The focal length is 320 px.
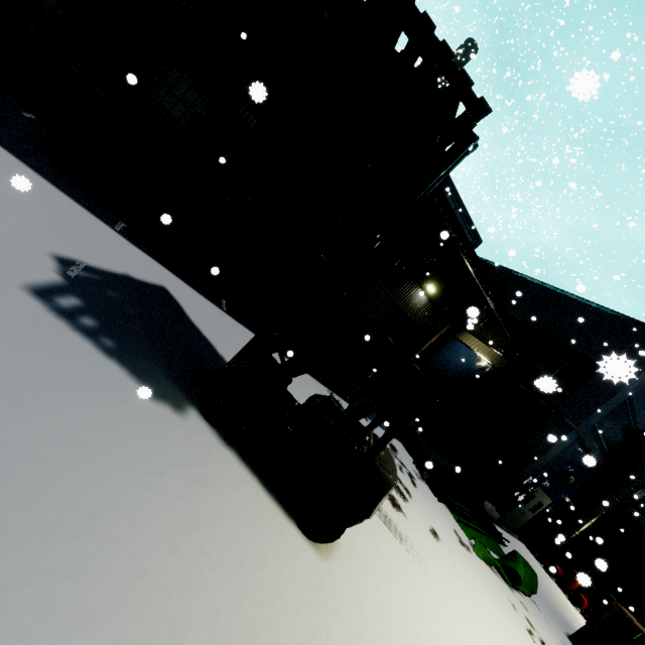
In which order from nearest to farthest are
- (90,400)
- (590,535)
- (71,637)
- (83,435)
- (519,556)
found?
(71,637) < (83,435) < (90,400) < (519,556) < (590,535)

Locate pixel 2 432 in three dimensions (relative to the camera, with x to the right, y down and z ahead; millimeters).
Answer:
(-2058, 710, 2074)

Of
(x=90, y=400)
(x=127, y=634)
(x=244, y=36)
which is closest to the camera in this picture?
(x=127, y=634)

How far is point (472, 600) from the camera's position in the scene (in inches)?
237

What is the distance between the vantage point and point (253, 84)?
2480 mm

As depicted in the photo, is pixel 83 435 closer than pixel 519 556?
Yes

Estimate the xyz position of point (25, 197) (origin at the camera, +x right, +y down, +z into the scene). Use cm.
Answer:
(-404, -171, 439)

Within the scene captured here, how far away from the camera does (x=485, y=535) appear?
1062 centimetres

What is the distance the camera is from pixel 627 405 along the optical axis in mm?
13656

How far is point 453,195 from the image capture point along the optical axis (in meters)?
18.1

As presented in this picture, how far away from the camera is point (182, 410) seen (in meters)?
3.61

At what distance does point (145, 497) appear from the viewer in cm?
250

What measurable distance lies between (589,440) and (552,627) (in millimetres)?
8015

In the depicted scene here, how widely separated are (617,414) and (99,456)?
1889cm

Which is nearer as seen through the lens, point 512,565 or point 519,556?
point 512,565

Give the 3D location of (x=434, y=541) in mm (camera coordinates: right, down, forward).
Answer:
(2371, 4625, 6805)

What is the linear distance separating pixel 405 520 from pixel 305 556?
12.4 feet

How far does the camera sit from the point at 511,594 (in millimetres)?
8320

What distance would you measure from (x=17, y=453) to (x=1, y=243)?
2.53m

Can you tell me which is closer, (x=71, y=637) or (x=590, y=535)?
(x=71, y=637)

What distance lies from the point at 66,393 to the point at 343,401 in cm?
766

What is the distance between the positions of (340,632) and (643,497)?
2914 centimetres

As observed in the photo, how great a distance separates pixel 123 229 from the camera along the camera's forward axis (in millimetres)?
6273
